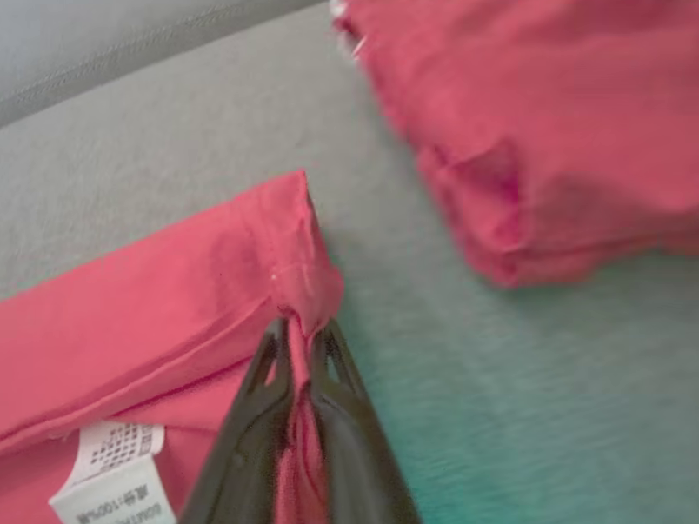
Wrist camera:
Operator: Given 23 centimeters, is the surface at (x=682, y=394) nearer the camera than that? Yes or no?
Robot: Yes.
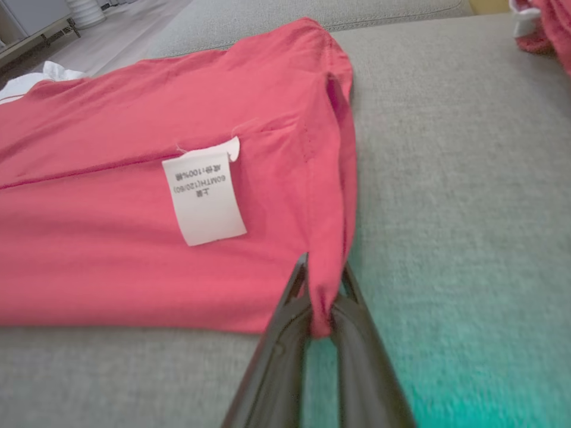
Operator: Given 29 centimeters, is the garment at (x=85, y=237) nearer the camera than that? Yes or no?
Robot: Yes.
